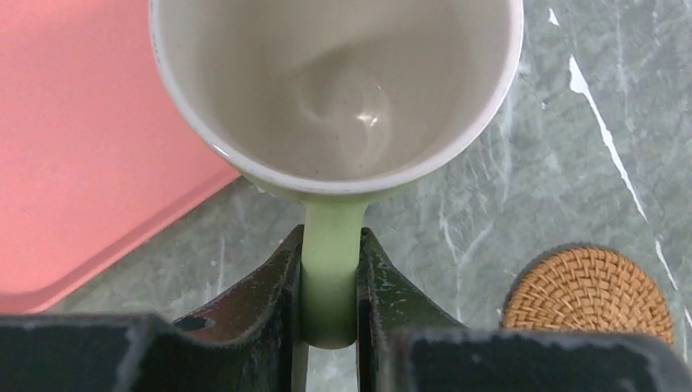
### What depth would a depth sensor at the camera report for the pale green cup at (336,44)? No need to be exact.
158 mm

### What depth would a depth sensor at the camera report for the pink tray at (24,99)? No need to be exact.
215 mm

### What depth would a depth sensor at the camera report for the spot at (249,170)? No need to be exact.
98 mm

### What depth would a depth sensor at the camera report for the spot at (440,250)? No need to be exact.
243 mm

